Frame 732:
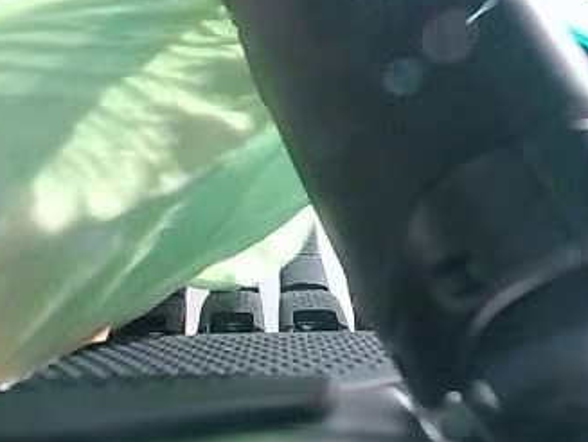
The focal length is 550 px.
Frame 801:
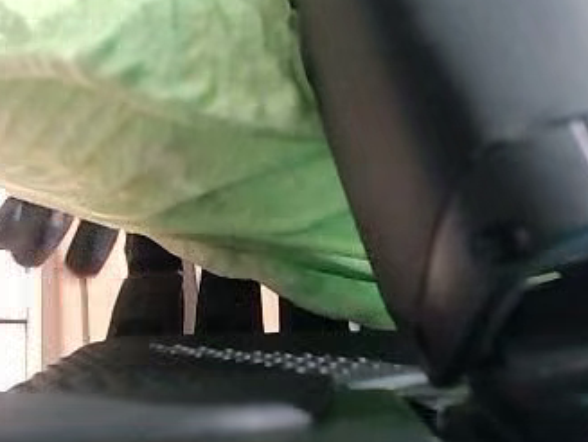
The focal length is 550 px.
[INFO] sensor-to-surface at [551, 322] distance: 6 cm
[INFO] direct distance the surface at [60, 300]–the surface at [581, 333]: 53 cm
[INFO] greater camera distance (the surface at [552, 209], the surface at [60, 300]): The surface at [60, 300]
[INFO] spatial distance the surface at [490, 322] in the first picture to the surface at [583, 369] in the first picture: 1 cm
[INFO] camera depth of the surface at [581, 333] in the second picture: 6 cm
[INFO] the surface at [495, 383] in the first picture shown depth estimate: 6 cm
